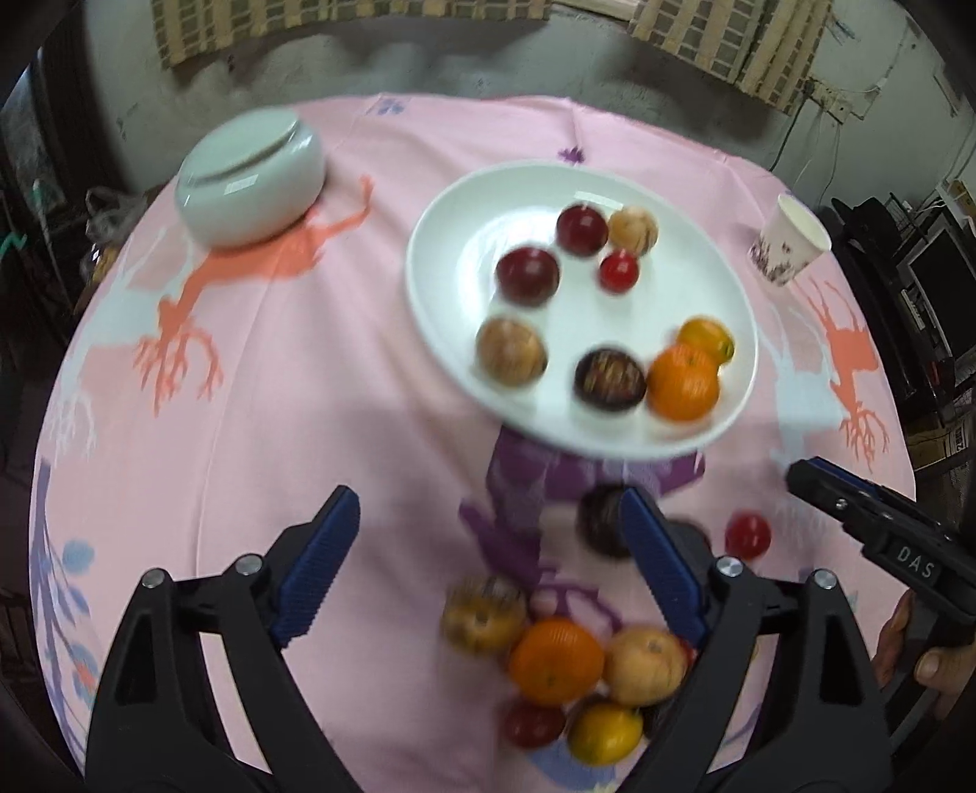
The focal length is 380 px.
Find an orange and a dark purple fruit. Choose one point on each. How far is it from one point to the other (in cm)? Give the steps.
Orange: at (556, 659), depth ≈ 13.2 cm
Dark purple fruit: at (610, 379), depth ≈ 20.1 cm
Difference across the image ≈ 13.0 cm
Depth difference = 20.1 - 13.2 = 6.9 cm
Straight-line distance = √(difference across the image² + depth difference²) = √(13.0² + 6.9²) = 14.7 cm
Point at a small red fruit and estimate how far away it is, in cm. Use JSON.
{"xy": [618, 271], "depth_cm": 24.3}
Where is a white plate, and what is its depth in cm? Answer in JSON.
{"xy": [427, 305], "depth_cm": 20.9}
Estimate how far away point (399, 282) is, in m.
0.24
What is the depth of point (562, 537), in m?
0.19
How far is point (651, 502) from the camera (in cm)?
9.9
